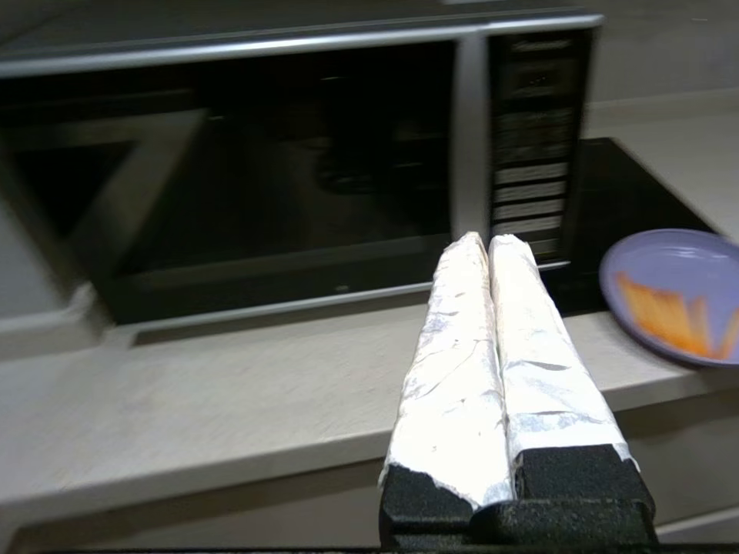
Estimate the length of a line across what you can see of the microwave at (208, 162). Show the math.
Physical size ≈ 48.1 cm
Endpoints: (1, 162), (576, 162)
Size in pixels = 576 − 1 = 575 px
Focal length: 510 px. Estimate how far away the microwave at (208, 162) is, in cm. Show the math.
Depth = focal length × physical size / size in pixels = 510 × 48.1 / 575 = 42.7 cm
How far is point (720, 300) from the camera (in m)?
0.52
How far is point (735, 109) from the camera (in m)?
0.89
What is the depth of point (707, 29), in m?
0.81
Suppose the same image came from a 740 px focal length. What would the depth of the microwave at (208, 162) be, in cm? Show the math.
Depth = focal length × physical size / size in pixels = 740 × 48.1 / 575 = 61.9 cm
